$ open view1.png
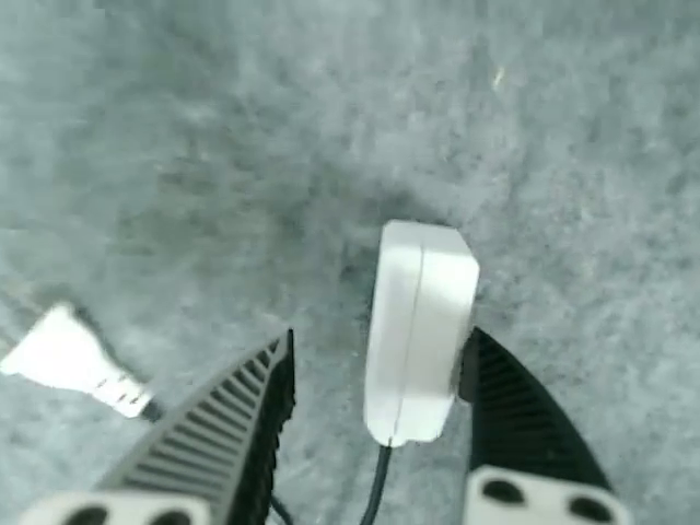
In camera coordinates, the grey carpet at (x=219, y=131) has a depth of five inches.
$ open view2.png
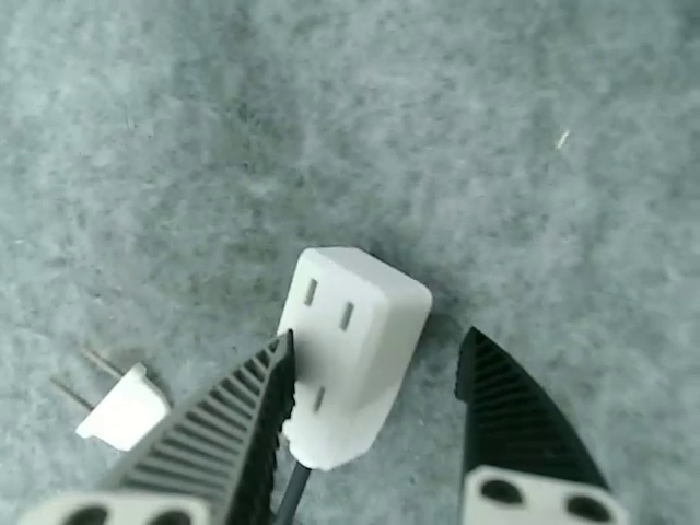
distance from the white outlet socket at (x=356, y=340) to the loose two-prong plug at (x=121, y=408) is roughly three inches
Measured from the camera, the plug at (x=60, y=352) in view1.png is six inches away.
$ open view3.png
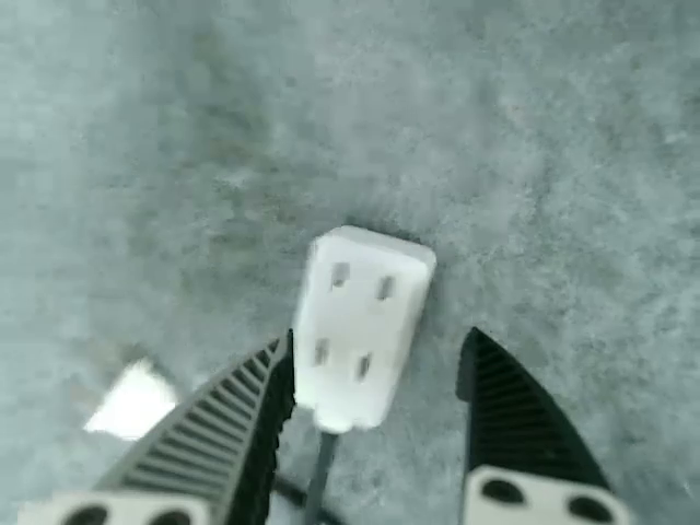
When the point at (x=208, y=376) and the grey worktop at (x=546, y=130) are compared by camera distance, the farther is the point at (x=208, y=376).
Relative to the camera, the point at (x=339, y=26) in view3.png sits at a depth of five inches.
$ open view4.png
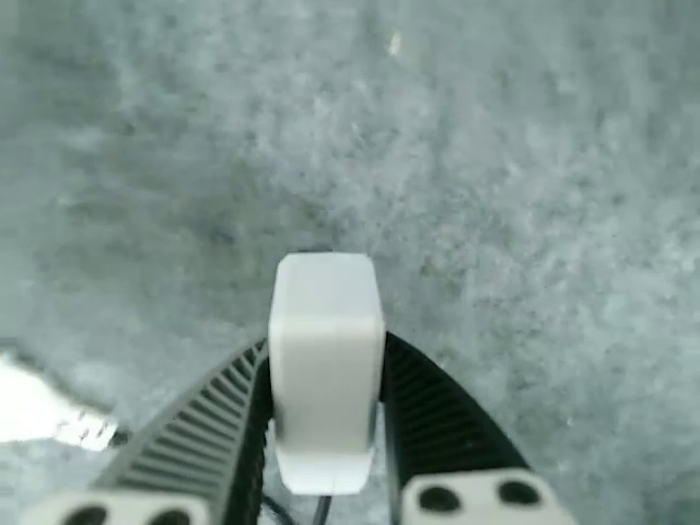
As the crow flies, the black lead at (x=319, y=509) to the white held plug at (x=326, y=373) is four inches.
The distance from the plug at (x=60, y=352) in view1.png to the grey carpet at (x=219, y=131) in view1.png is three inches.
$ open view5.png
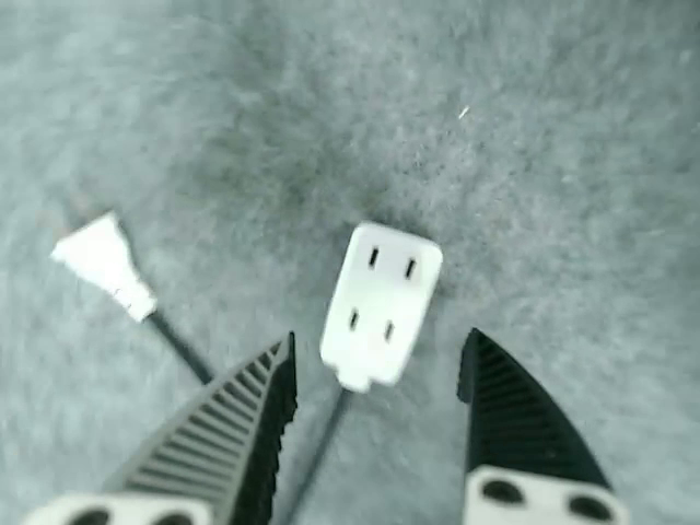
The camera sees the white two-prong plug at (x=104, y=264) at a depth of seven inches.
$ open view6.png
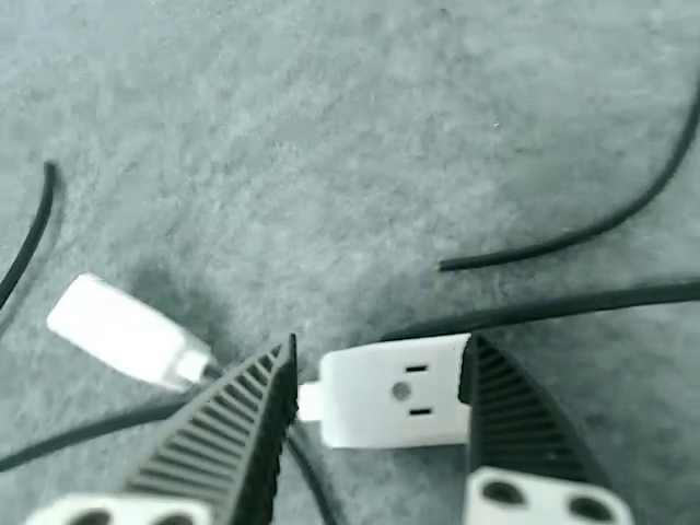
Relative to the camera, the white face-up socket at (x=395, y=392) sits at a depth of six inches.
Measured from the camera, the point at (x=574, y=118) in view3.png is five inches away.
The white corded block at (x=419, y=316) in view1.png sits five inches from the camera.
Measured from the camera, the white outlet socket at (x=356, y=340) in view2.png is four inches away.
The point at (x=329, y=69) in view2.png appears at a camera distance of five inches.
